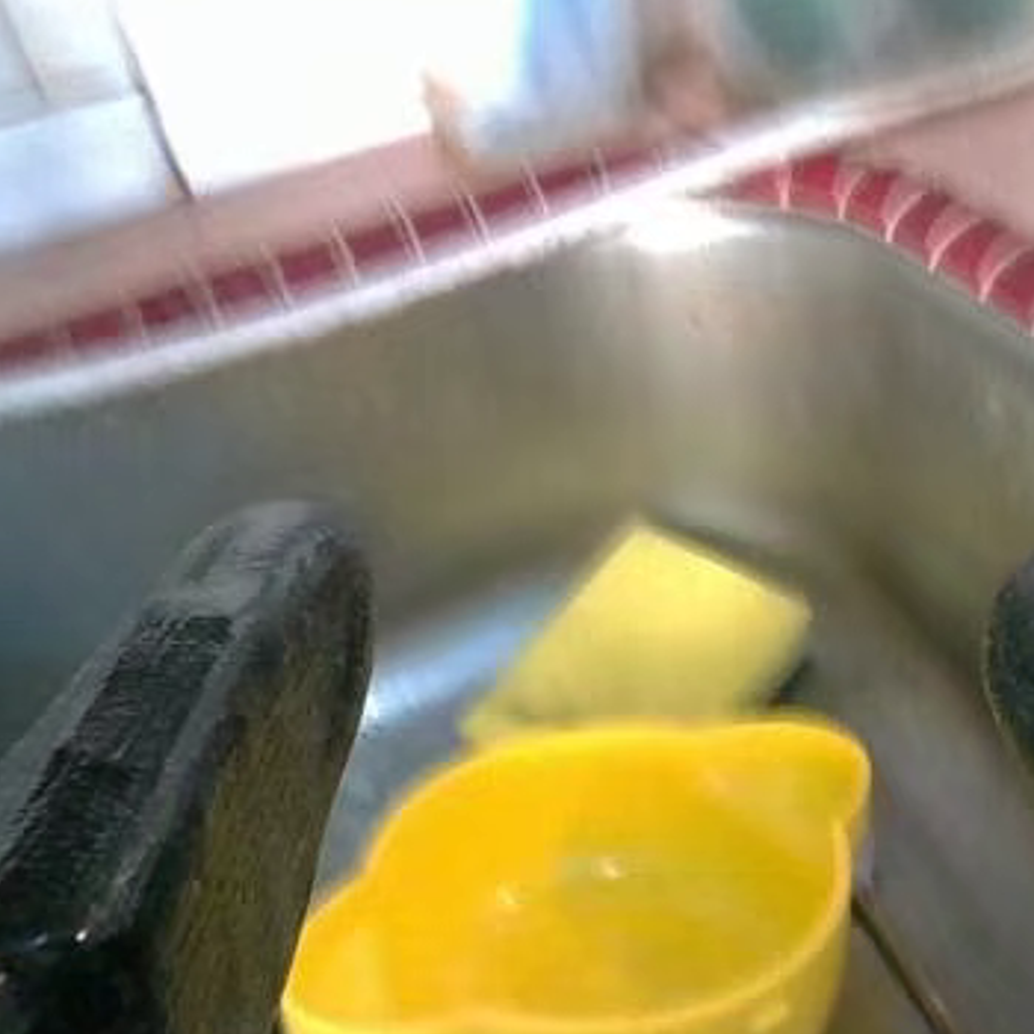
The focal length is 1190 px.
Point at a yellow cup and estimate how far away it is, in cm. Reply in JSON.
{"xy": [586, 937], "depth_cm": 27.7}
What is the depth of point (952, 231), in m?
0.29
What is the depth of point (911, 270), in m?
0.30
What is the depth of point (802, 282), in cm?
33.0
